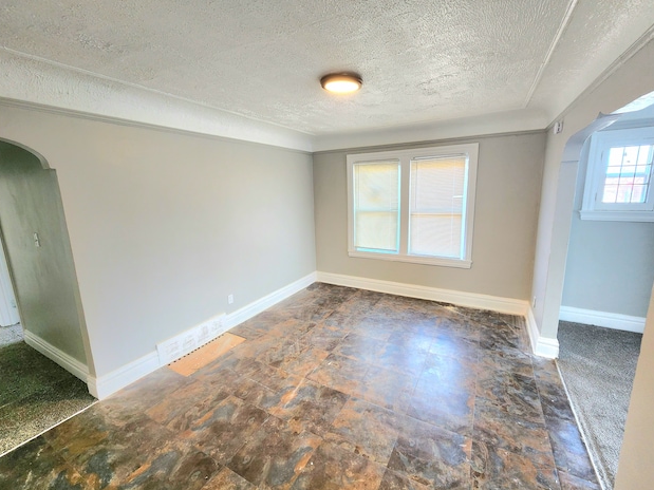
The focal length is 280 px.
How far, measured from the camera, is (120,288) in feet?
7.73

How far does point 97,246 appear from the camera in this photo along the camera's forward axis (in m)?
2.20

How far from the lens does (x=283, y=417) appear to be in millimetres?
2027

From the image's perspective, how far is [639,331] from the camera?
3.03 metres

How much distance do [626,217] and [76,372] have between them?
18.5 ft

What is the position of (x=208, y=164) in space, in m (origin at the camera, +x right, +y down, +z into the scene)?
(-1.25, -0.86, 2.99)

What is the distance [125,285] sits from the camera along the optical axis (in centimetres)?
238

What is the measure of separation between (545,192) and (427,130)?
153 centimetres

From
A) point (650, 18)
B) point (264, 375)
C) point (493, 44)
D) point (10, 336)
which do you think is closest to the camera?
point (650, 18)

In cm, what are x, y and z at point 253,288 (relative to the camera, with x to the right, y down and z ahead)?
(-97, 58, 370)

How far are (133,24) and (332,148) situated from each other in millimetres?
3190

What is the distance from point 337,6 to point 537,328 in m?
3.22

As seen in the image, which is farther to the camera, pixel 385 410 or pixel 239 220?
pixel 239 220

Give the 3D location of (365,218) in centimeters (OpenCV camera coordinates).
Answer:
(61, -43, 444)

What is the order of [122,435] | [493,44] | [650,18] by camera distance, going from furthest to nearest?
[122,435]
[493,44]
[650,18]

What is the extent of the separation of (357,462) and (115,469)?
1436mm

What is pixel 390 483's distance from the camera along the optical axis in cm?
155

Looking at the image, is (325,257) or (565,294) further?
(325,257)

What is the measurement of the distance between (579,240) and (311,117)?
3381 millimetres

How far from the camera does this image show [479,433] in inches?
72.6

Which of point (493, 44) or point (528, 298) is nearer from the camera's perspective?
point (493, 44)

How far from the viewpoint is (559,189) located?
2.40m

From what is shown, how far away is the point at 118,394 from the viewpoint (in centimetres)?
233
